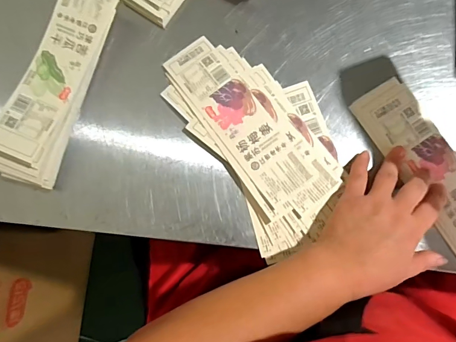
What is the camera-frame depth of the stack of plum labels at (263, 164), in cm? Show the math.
Edge pixels: (201, 36), (311, 239)
Real size parallel to the image plane ≈ 22.1 cm
Size in the image = √((311 − 201)² + (239 − 36)²) = 231 px
Focal length ≈ 380 px
Depth = focal length × real size ÷ size in the image = 380 × 22.1 ÷ 231 = 36.4 cm
